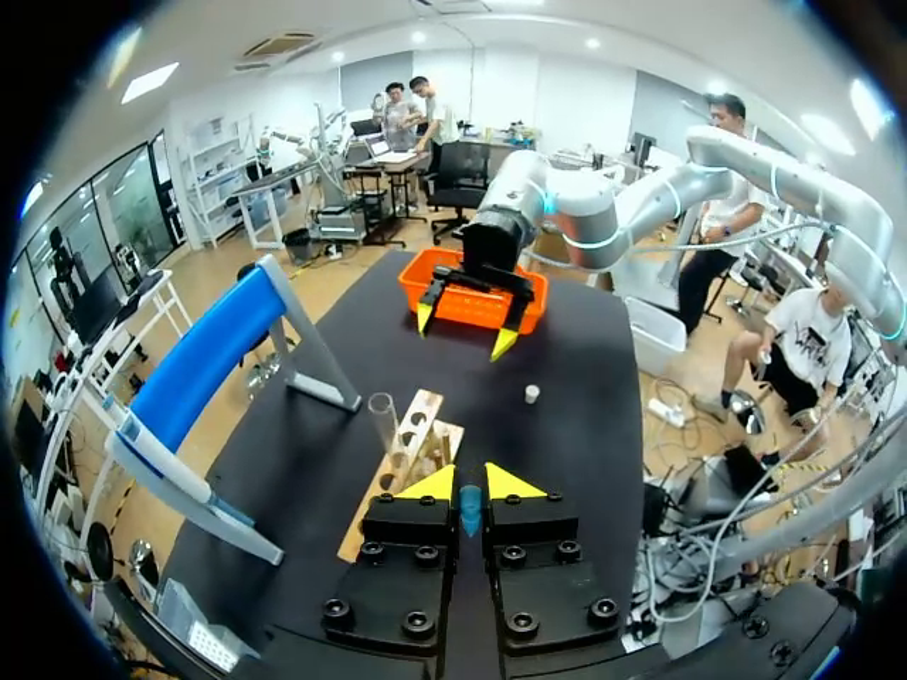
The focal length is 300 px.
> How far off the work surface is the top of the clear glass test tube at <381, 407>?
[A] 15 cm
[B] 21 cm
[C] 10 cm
B
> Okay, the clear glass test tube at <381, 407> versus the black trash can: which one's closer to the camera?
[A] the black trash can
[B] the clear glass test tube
B
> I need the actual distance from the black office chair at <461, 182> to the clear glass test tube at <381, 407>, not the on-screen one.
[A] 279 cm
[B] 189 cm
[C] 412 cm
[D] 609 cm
A
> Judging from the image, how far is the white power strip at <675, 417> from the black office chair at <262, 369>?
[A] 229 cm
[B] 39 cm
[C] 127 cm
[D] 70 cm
A
